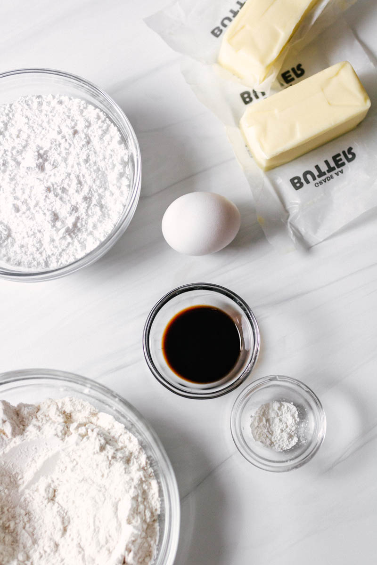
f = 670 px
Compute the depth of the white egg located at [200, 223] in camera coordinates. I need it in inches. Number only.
17.4

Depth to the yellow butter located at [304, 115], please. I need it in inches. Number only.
18.0

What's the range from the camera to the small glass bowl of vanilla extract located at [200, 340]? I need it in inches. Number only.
18.4

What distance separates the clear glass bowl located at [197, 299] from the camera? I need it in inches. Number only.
18.8

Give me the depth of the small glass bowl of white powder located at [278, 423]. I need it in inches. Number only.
18.1

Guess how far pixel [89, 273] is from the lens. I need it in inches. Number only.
18.9

